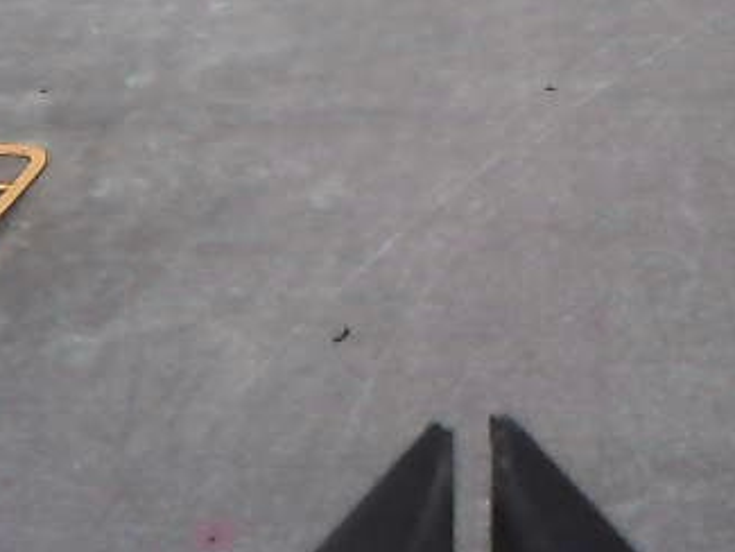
<question>For this image, determine the depth of pixel x=530, y=69. Measure in millimeters.</question>
<answer>Approximately 454 millimetres</answer>
<question>What's the camera depth reading for pixel x=638, y=390 in millimeters?</question>
<answer>Approximately 286 millimetres</answer>
<question>From this vantage point, how far off is pixel x=249, y=213 in millimeters?</question>
<answer>Approximately 375 millimetres</answer>
<question>Distance between pixel x=249, y=213 and pixel x=374, y=401 please
Measure in millimeters.</question>
<answer>Approximately 110 millimetres</answer>
